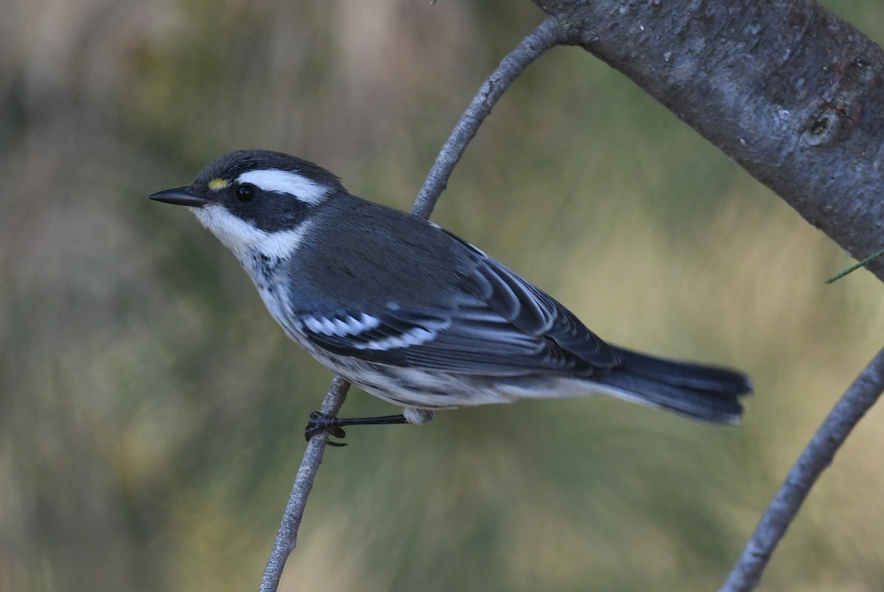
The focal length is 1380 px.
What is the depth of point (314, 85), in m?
0.293
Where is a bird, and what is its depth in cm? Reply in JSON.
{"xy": [419, 304], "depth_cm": 26.5}
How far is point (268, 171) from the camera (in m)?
0.271
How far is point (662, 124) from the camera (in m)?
0.309
